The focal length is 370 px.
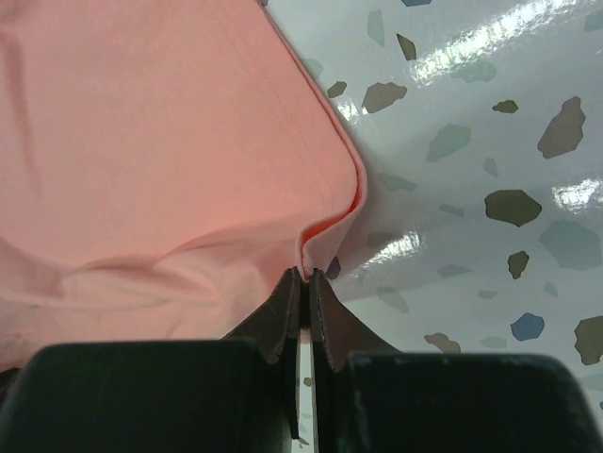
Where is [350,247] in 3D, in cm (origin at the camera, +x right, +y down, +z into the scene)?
(2.2, 0.8, 19.9)

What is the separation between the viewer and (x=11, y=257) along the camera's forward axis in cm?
31.7

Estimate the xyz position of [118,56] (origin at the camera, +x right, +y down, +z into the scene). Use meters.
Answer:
(-0.111, -0.102, 0.213)

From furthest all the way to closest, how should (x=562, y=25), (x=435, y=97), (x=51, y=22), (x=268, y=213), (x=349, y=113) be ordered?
1. (x=51, y=22)
2. (x=268, y=213)
3. (x=349, y=113)
4. (x=435, y=97)
5. (x=562, y=25)

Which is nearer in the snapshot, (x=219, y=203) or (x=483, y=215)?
(x=483, y=215)

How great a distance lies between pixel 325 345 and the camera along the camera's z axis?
74 mm

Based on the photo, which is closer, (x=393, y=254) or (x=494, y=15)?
(x=494, y=15)

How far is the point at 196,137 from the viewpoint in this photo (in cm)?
21.0

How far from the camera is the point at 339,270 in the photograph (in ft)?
0.679

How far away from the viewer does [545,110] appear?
0.454ft

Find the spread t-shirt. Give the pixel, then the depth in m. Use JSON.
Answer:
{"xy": [141, 142], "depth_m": 0.226}

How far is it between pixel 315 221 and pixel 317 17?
9.6 centimetres

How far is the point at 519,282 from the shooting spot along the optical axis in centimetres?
16.3

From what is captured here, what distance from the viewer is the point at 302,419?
0.377ft

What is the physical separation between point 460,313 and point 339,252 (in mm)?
68

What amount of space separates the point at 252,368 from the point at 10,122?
328 mm

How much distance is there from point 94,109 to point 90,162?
0.038m

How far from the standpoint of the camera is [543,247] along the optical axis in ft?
0.506
